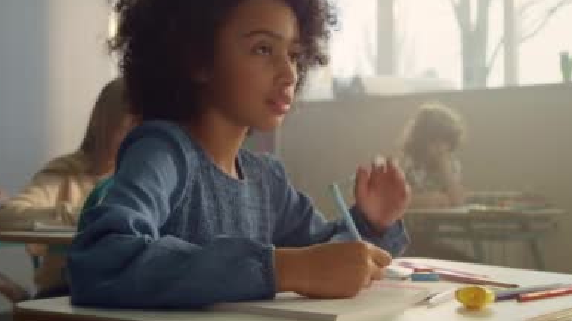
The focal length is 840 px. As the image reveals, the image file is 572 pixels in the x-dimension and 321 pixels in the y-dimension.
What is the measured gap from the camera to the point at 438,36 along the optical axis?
4582mm

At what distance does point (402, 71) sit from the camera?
4.74m

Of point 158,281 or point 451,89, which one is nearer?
point 158,281

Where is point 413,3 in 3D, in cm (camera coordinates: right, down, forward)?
(70, -87, 471)

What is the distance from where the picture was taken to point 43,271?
233cm

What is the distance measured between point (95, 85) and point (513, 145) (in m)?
2.35

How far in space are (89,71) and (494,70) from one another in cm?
225

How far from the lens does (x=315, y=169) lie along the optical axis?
5.04 meters

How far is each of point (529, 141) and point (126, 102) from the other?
10.4 ft

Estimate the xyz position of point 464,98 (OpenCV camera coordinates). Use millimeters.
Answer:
(906, -315, 4327)

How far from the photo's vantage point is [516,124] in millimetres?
4154

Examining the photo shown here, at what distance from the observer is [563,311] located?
32.7 inches

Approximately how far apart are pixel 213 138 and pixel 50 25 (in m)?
3.75

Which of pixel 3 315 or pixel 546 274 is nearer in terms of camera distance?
pixel 546 274

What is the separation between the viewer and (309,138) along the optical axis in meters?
5.08

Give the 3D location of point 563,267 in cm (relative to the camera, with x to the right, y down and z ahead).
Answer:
(128, 49, 395)

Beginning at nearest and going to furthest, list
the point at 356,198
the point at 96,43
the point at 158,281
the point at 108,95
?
the point at 158,281 → the point at 356,198 → the point at 108,95 → the point at 96,43

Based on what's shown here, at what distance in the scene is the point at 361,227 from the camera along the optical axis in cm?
119

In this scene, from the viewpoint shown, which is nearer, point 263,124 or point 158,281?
point 158,281

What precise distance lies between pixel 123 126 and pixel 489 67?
2.37 metres

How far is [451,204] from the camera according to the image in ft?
12.4

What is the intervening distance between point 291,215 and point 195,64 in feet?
0.94

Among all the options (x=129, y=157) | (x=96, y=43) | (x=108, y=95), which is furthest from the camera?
(x=96, y=43)
